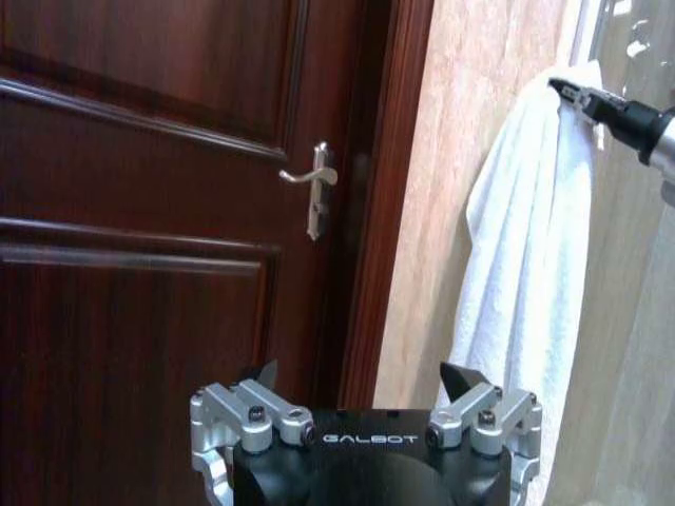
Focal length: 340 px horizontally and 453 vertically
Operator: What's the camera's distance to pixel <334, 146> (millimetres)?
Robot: 701 millimetres
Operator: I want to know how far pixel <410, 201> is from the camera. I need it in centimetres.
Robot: 69.7 centimetres
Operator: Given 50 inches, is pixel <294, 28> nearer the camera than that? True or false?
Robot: true
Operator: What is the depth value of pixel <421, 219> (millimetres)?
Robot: 719 millimetres
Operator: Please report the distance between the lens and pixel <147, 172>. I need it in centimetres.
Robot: 54.5 centimetres
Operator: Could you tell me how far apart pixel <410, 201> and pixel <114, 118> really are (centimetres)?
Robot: 51.9 centimetres
